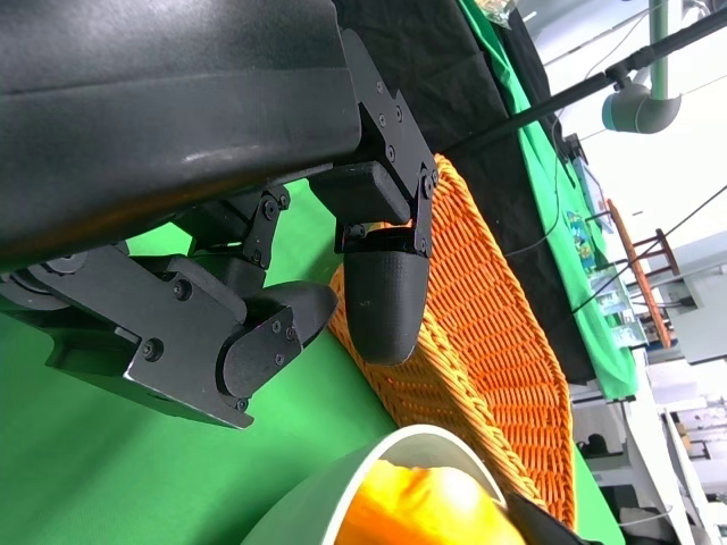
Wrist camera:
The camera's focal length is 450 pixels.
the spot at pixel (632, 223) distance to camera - 1879mm.
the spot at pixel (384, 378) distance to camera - 312mm.
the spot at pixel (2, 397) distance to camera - 152mm.
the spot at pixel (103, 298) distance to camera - 72mm.
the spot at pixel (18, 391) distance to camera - 156mm.
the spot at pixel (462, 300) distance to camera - 429mm.
